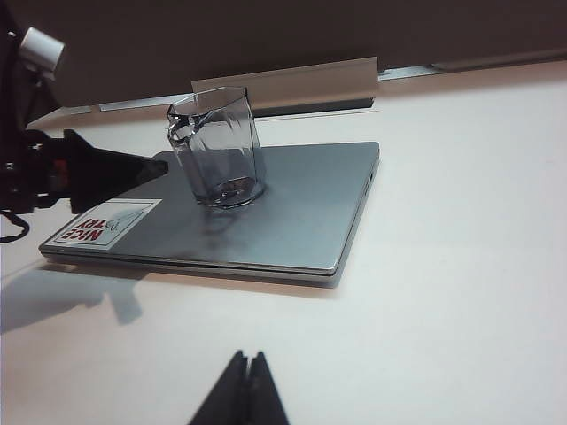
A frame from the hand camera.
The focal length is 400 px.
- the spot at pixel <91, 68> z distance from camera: 35 inches
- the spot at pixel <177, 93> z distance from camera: 34 inches
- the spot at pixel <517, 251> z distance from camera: 12 inches
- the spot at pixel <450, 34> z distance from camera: 26 inches
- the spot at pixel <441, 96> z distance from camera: 24 inches
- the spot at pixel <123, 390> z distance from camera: 11 inches
